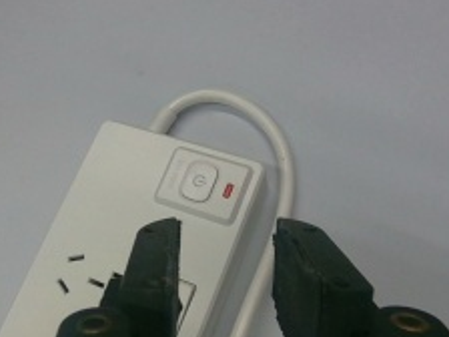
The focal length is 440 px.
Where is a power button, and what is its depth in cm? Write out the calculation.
Position in the image: (201, 175)
Opposite edges: (192, 198), (206, 163)
Apparent span = √((206 − 192)² + (198 − 163)²) = 38 px
Physical span ≈ 1.7 cm
Depth = focal length × physical span / apparent span = 440 × 1.7 / 38 = 19.7 cm
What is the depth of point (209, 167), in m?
0.192
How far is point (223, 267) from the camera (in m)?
0.178
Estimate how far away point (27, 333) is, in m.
0.187
